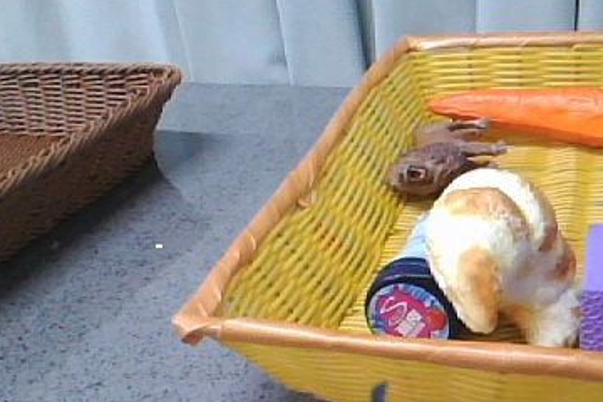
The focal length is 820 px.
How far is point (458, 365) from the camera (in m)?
0.306
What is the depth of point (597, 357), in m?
0.293
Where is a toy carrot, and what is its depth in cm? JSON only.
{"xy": [585, 116], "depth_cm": 56.1}
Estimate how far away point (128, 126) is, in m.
0.600
